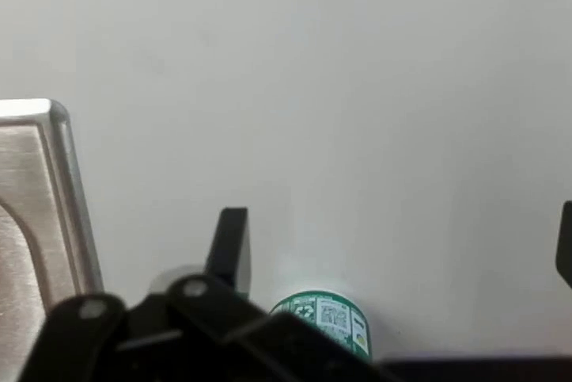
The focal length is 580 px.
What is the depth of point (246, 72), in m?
0.259
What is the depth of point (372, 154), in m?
0.272
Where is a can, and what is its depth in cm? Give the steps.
Location: (339, 318)
Opposite edges: (290, 295), (369, 335)
Size in pixels = √((369 − 290)² + (335 − 295)²) = 89 px
True size ≈ 4.4 cm
Distance from the camera = focal length × true size / size in pixels = 580 × 4.4 / 89 = 28.7 cm
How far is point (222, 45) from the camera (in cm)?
25.5
